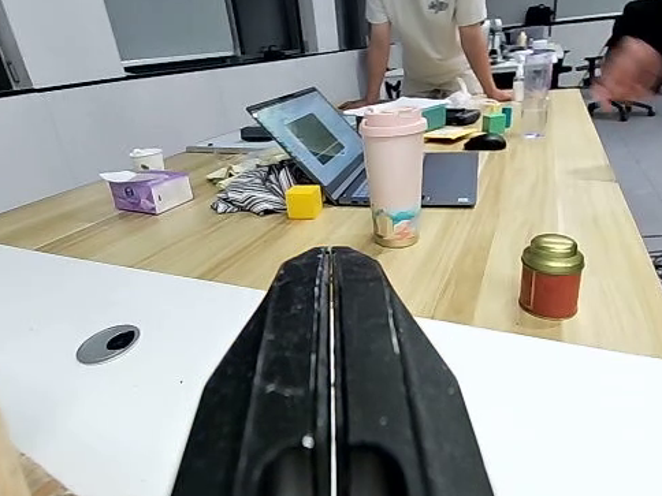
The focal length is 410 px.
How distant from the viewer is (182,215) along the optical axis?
814mm

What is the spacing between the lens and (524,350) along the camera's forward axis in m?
0.357

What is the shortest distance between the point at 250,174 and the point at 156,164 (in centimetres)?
30.2

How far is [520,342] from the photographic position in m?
0.366

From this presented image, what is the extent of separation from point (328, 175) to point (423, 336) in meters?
0.773

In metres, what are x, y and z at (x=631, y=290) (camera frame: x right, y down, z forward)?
(0.315, 0.045, 0.442)

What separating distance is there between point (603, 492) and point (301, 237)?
1.596 feet

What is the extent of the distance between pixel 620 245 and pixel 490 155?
0.490 meters

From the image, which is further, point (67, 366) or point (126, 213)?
point (126, 213)

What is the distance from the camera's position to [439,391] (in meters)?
0.061

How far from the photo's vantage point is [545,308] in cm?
41.0

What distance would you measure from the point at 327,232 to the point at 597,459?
0.456 meters

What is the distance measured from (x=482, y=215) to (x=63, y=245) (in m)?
0.708

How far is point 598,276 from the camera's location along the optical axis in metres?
0.470

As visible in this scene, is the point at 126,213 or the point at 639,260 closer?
the point at 639,260

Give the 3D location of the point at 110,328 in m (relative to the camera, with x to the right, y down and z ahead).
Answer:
(-0.243, 0.089, 0.455)

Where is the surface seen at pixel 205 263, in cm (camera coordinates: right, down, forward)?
(-18.3, 2.2, 60.5)

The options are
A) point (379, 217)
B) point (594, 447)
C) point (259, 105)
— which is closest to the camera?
point (594, 447)

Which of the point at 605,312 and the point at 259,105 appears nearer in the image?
the point at 605,312

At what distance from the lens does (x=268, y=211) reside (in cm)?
77.0

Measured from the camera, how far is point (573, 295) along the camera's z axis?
404 mm

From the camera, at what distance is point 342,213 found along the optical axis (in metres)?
0.725

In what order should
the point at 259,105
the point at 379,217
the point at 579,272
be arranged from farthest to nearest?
the point at 259,105
the point at 379,217
the point at 579,272
